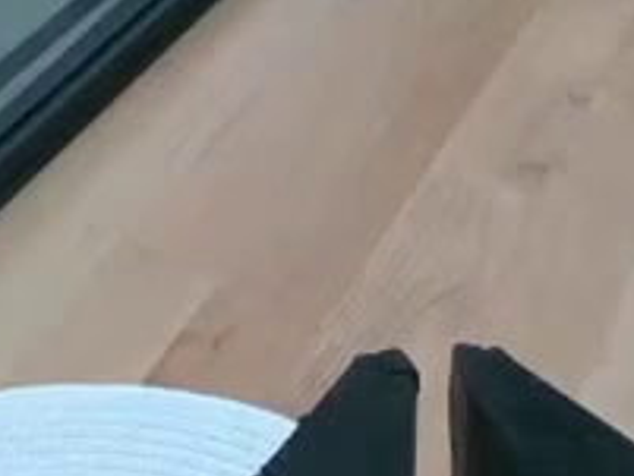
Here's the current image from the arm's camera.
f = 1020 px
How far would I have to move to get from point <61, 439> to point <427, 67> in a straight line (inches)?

9 in

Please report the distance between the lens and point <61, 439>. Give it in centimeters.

35 cm

